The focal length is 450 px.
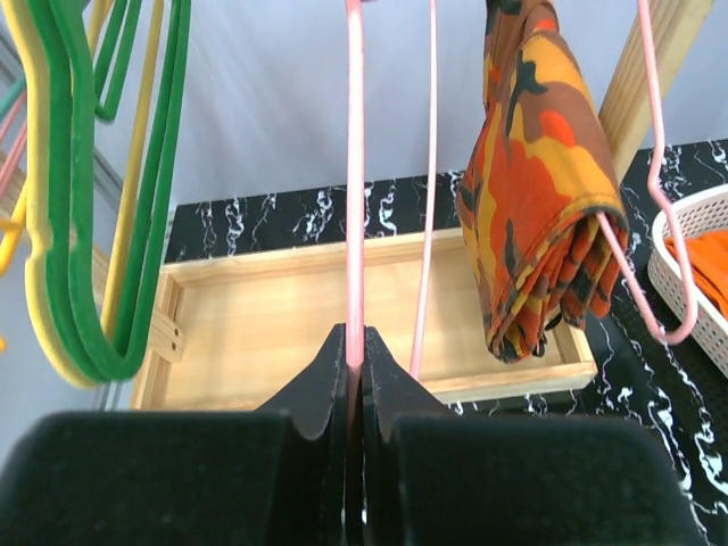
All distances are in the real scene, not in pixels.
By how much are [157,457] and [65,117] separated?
0.252 metres

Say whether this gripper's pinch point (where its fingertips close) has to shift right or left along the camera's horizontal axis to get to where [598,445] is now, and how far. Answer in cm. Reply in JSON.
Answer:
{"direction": "right", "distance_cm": 1.9}

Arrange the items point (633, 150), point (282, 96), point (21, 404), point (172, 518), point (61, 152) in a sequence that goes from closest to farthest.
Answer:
point (172, 518) → point (61, 152) → point (633, 150) → point (21, 404) → point (282, 96)

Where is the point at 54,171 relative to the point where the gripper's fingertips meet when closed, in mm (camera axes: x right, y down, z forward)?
(-150, -71, 65)

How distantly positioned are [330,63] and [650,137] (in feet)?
1.824

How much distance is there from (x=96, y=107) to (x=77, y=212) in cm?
6.5

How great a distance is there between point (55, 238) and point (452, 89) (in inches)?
22.53

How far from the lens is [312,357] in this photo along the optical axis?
0.604 meters

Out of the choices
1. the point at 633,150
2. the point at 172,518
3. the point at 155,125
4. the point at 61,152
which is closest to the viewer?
the point at 172,518

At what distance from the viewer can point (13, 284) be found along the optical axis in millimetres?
533

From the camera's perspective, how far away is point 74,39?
0.219 m

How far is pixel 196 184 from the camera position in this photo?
0.767m

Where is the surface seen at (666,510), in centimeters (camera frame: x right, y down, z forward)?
(2.1, 1.6, 3.0)

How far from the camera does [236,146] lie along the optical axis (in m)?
0.703

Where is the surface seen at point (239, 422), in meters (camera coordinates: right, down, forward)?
(-0.010, 0.011, 0.034)

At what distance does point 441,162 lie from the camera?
0.761 meters

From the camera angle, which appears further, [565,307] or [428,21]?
[428,21]

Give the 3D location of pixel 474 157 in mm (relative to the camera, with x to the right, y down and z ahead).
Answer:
(117, -129, 476)

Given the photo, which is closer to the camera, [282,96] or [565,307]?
[565,307]

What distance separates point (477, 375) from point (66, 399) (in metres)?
0.548

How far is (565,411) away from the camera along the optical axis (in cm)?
53.7

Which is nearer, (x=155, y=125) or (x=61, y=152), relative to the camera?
(x=61, y=152)

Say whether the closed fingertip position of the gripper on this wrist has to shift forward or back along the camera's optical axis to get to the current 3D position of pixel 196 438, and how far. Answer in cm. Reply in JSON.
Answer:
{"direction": "back", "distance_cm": 11.6}

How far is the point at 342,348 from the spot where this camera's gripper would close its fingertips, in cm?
3.4

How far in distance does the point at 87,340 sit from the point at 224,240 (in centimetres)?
55.2

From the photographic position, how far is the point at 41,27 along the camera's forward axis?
0.211 meters

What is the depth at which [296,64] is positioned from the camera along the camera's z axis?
1.948ft
